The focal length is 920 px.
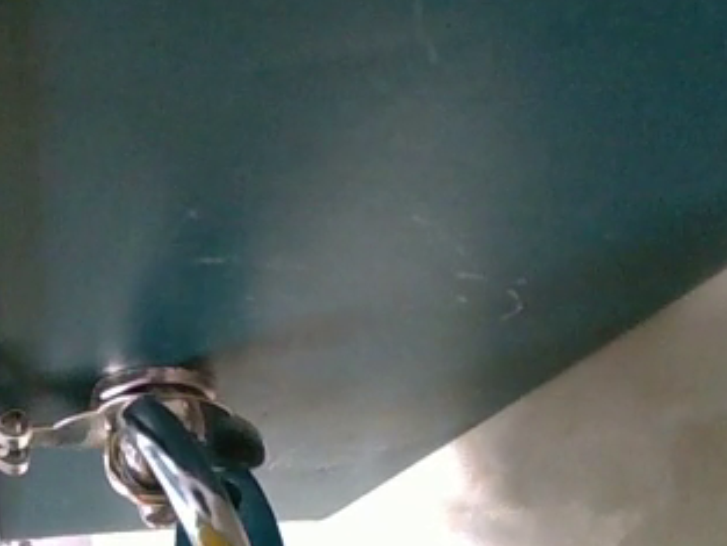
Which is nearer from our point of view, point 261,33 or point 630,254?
point 261,33

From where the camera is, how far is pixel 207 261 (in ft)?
0.224

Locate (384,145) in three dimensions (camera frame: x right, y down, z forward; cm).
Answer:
(0.1, -0.8, 5.8)

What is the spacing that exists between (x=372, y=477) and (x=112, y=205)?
0.294 feet

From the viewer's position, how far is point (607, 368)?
95 millimetres

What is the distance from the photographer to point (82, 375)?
0.274 feet

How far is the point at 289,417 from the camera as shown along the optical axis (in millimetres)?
105

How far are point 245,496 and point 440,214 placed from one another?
0.039m

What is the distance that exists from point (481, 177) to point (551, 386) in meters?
0.048

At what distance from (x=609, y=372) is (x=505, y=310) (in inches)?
0.70

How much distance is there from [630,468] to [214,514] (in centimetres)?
4.1

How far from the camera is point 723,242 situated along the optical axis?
0.076 m

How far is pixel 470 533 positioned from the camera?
4.82 inches

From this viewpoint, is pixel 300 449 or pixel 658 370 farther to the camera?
pixel 300 449

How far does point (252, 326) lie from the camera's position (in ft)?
0.264

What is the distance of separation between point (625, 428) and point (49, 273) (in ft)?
0.190

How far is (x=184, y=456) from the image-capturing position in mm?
82

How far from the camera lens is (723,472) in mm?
80

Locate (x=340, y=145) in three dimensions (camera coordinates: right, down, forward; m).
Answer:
(-0.002, -0.008, 0.057)

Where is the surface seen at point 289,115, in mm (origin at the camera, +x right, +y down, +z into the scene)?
(-4, -9, 54)

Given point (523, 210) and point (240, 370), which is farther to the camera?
point (240, 370)

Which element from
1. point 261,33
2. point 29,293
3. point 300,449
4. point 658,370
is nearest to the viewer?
point 261,33

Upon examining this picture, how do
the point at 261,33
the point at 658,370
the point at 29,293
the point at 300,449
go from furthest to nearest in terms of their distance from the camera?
the point at 300,449 → the point at 658,370 → the point at 29,293 → the point at 261,33
